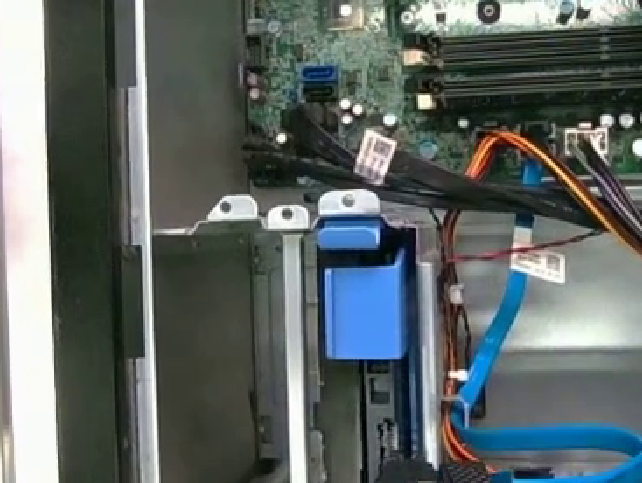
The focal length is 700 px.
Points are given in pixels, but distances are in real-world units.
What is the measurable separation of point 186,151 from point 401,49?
0.12 meters

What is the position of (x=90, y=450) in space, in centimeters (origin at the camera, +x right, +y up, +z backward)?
(-6.3, -5.8, -19.9)

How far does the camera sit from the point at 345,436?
0.20 meters

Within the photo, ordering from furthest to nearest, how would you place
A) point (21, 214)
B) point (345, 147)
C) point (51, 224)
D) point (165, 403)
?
point (21, 214)
point (345, 147)
point (165, 403)
point (51, 224)

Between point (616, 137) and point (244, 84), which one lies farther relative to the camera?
point (244, 84)

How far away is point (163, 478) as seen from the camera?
0.24 metres

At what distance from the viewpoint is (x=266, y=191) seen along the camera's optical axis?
35.8 cm

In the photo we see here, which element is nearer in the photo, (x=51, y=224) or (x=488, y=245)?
(x=51, y=224)

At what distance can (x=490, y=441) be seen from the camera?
9.37 inches

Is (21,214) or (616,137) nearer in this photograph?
(616,137)

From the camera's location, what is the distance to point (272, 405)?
365mm

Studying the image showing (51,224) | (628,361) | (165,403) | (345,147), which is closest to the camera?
(51,224)

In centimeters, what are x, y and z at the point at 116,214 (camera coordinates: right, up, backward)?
(-5.6, 0.8, -19.9)

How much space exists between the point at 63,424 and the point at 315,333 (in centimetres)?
7.4

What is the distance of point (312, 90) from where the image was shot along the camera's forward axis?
1.107 feet

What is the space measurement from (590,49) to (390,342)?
0.19 meters

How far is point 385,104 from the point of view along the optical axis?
1.098 ft

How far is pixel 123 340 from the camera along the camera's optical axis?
201mm

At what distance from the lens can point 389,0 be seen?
0.33m

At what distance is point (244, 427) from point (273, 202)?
0.11 metres

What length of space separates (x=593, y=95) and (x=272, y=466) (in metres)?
0.24

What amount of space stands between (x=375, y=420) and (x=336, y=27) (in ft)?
0.69

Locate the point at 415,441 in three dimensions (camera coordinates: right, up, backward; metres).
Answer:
(0.028, -0.060, -0.206)
